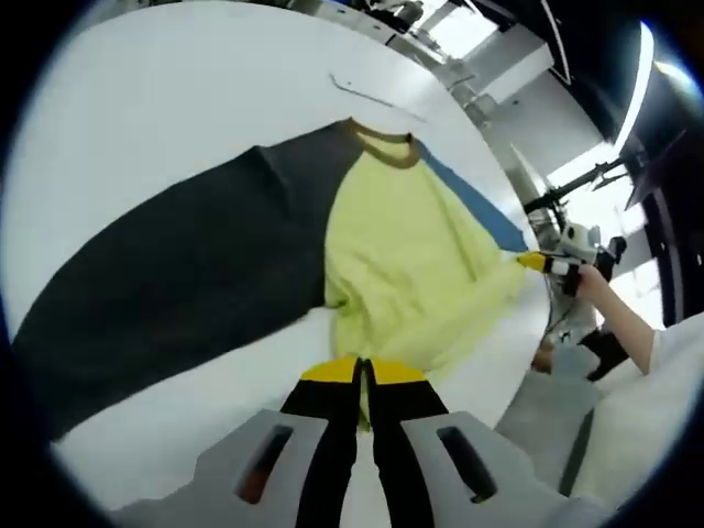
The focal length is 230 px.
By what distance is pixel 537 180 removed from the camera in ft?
6.519

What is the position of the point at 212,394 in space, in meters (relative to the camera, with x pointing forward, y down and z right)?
(0.102, 0.082, -0.090)

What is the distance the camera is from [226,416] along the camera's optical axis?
0.100 meters

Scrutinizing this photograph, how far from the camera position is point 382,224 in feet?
0.743

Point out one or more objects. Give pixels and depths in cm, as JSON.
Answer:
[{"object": "yellow-bodied shirt", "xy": [407, 259], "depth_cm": 22.9}]

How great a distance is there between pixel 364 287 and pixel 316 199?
0.278 feet

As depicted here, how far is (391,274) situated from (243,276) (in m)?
0.125

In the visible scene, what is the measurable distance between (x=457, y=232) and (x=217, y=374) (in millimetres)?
316

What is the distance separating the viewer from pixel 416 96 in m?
0.501

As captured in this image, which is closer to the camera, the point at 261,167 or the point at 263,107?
the point at 261,167

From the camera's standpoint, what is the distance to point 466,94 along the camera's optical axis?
2557mm

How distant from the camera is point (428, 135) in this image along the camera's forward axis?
0.406m

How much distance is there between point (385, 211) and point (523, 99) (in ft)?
17.205

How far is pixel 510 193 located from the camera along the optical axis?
667mm

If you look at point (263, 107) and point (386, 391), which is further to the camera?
point (263, 107)

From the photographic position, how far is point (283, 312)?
14.6 centimetres

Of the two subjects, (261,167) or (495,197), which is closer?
(261,167)

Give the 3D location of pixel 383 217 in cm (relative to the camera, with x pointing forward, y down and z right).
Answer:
(23.2, -4.2, 2.2)
